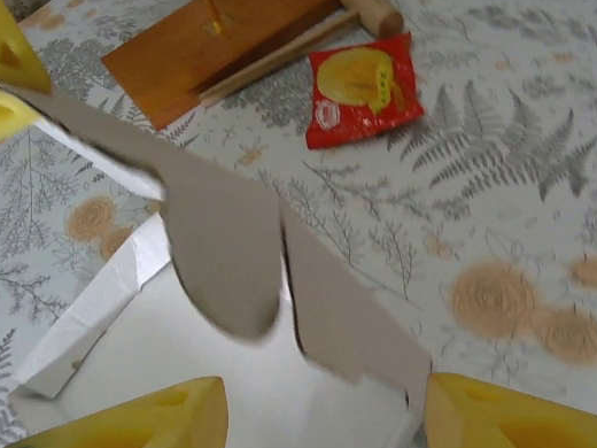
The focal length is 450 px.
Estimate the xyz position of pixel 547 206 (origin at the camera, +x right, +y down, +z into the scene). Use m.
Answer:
(0.149, -0.011, 0.260)

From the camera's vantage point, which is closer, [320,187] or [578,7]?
[320,187]

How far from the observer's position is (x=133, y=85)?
0.402 metres

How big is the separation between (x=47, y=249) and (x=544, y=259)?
1.127 feet

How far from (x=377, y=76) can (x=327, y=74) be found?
0.038 meters

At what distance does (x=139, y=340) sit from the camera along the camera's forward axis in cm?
28.2

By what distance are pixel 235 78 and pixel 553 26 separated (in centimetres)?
25.5

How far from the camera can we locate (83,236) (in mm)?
344

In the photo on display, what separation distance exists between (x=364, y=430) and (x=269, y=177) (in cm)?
18.6

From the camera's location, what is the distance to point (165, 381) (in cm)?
26.0

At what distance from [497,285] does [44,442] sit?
230mm

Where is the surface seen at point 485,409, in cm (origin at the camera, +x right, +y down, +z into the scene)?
(3.1, 3.0, 7.2)

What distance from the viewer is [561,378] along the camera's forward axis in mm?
211

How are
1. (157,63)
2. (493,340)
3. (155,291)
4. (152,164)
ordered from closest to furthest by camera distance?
(152,164) < (493,340) < (155,291) < (157,63)

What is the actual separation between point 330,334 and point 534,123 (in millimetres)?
271

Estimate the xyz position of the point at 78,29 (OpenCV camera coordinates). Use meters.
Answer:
(-0.250, -0.222, 0.519)

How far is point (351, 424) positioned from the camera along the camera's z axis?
0.208m

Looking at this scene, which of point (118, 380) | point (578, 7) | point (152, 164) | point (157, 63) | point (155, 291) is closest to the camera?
point (152, 164)

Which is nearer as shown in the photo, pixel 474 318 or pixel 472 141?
pixel 474 318

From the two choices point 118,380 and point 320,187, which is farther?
point 320,187

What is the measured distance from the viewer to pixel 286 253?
80 millimetres

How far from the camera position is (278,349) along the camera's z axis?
0.799 feet

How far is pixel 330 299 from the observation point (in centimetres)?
8.9
